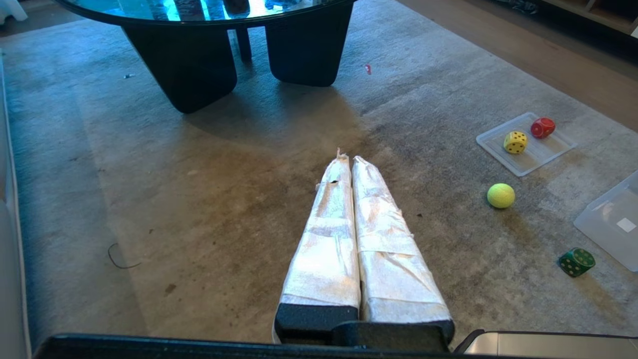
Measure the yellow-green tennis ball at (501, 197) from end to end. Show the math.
Physical size ≈ 6.4 cm
Edges: (501, 183), (501, 208)
Size in the image = 208 − 183 = 25 px
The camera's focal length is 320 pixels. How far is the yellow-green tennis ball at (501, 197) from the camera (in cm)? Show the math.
Distance from the camera = focal length × physical size ÷ size in the image = 320 × 6.4 ÷ 25 = 81.9 cm
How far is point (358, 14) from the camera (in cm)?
155.8
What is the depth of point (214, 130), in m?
1.047
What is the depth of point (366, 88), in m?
1.190
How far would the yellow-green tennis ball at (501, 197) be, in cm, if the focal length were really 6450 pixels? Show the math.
Distance from the camera = focal length × physical size ÷ size in the image = 6450 × 6.4 ÷ 25 = 1651.2 cm
